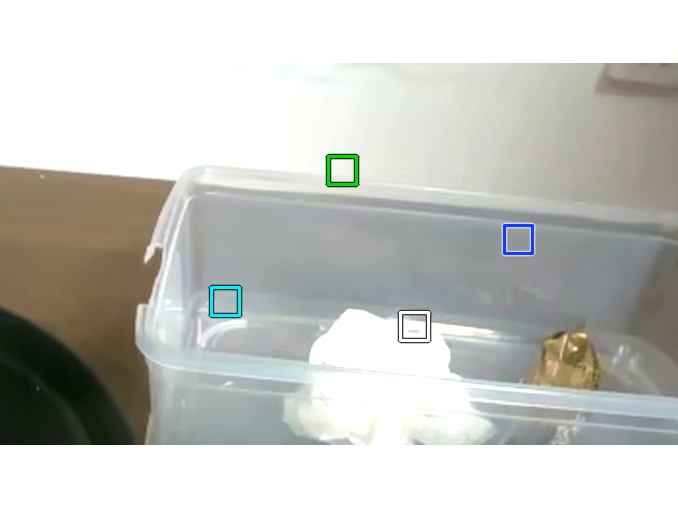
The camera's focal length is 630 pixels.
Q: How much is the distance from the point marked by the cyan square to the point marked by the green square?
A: 10.2 in
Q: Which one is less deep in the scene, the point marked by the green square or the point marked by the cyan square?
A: The point marked by the cyan square
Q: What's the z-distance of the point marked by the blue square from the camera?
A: 16.3 in
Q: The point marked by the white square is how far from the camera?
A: 17.0 in
